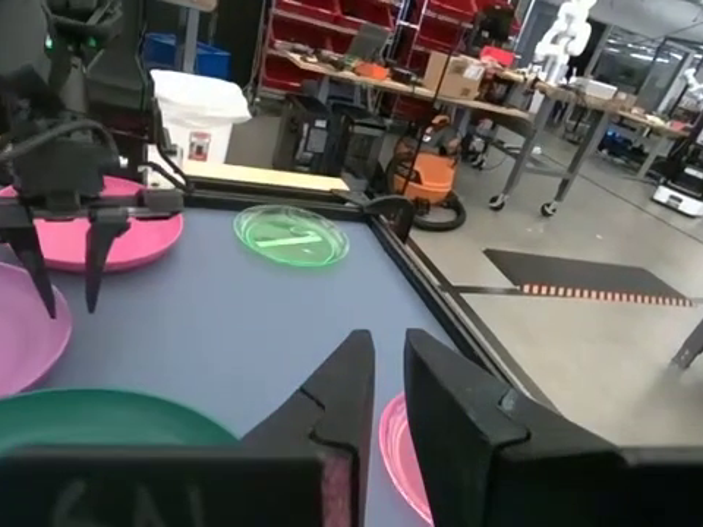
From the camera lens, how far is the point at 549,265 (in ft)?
9.25

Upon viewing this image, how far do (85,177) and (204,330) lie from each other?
0.547 ft

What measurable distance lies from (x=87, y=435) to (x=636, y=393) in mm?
2165

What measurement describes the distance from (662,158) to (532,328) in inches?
163.20

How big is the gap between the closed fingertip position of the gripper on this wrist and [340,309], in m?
0.41

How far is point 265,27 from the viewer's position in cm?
338.5

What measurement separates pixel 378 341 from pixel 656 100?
5.34 m

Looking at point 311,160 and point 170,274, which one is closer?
point 170,274

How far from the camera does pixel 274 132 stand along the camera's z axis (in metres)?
3.33

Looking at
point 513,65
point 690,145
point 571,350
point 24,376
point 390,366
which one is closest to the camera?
point 24,376

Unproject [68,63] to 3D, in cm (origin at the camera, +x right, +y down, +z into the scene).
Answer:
(-21.4, -15.1, 34.9)

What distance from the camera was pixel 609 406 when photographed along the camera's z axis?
6.036 feet

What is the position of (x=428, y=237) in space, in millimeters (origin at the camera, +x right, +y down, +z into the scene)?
(431, -144, 2702)

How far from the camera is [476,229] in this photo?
9.855 ft

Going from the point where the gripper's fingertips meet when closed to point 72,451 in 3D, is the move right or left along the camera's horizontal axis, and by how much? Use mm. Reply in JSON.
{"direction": "left", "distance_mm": 28}

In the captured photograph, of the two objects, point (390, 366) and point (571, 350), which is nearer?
point (390, 366)

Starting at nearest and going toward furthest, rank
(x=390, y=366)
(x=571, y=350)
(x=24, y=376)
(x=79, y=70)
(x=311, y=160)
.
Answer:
(x=24, y=376), (x=79, y=70), (x=390, y=366), (x=571, y=350), (x=311, y=160)

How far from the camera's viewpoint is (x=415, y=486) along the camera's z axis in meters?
0.35

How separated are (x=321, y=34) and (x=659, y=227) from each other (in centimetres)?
324.6

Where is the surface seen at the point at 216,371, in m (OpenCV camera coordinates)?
(-0.114, 0.090, 0.391)

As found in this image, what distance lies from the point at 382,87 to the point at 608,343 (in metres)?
1.78

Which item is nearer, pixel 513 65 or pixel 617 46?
pixel 513 65

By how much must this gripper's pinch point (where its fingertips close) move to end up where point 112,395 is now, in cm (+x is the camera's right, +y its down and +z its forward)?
(-17.0, 7.1, 20.6)

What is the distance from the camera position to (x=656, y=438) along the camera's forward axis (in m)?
1.75

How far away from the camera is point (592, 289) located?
2.69m

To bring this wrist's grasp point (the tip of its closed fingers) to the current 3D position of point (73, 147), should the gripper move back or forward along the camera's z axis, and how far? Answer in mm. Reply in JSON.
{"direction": "forward", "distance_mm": 205}

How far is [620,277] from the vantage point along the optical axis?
9.656 feet
